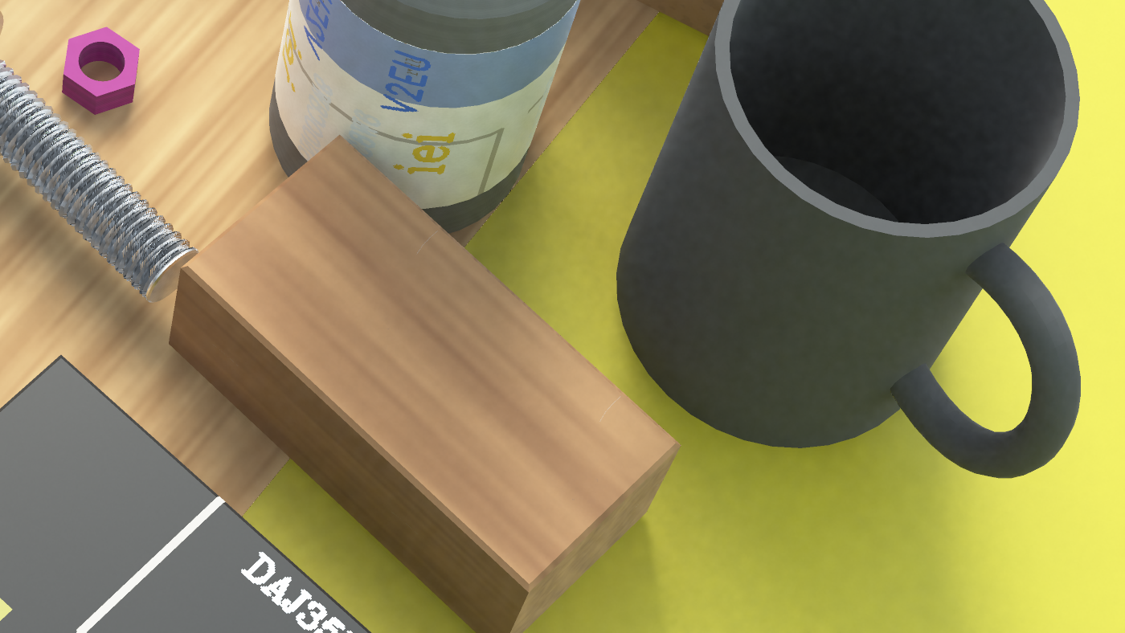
**From the camera, how far is the block near (419, 390) (metres)? Round it. Use a full sentence.**
Measured from the camera, the block near (419, 390) is 0.66 meters away.

**When you look at this photo, can you tell me which of the two, the spot at (803, 190) or the spot at (984, 300), is positioned farther away from the camera that took it? Use a full sentence.**
Given the spot at (803, 190) and the spot at (984, 300), the farther one from the lens is the spot at (984, 300).

**Checking: how far is the nut near (104, 51) from my camera right now (metres)? Round it. Use a full sentence.**
In this image, the depth of the nut near (104, 51) is roughly 0.72 meters.

